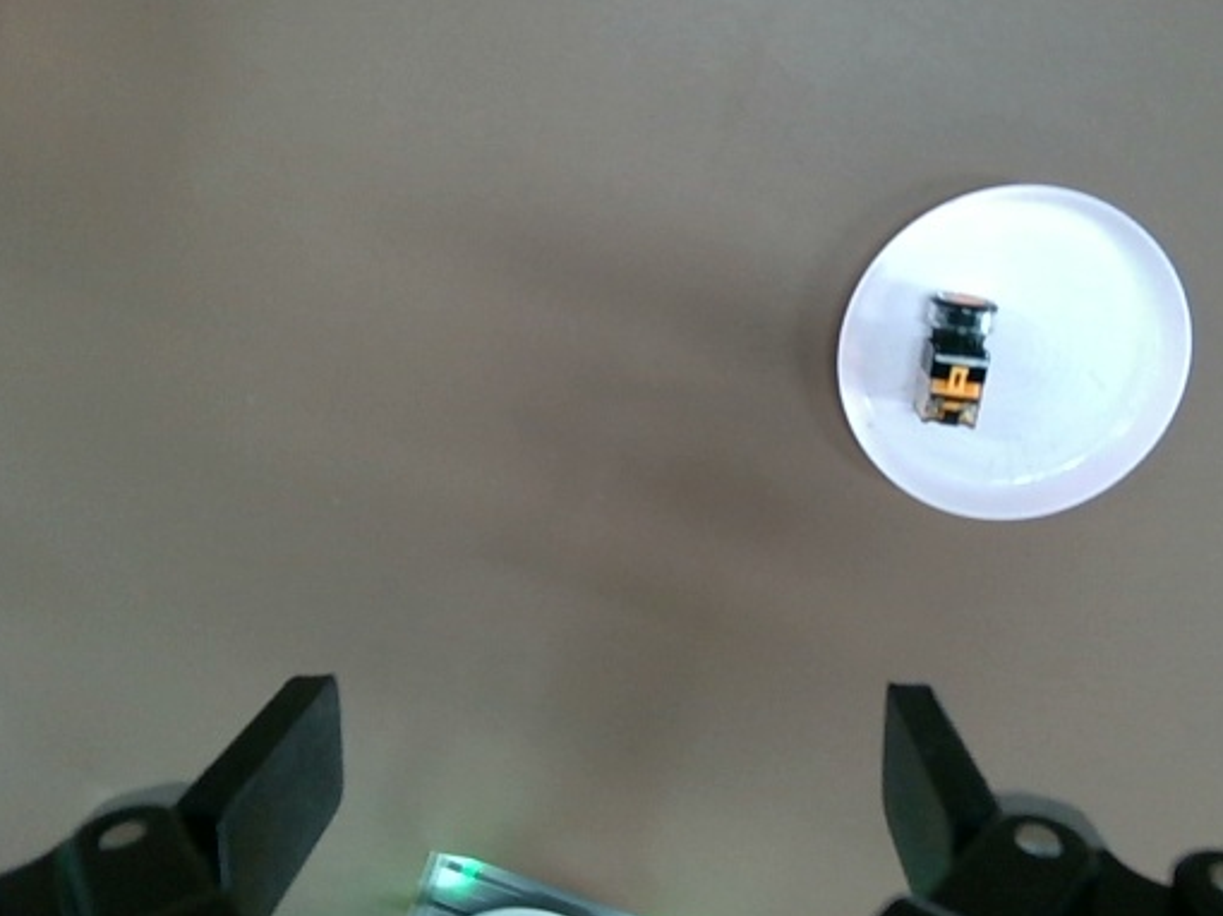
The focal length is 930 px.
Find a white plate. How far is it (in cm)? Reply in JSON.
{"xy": [1089, 346], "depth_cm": 50.2}
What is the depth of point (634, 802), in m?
0.617
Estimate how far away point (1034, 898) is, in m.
0.095
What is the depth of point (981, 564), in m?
0.549
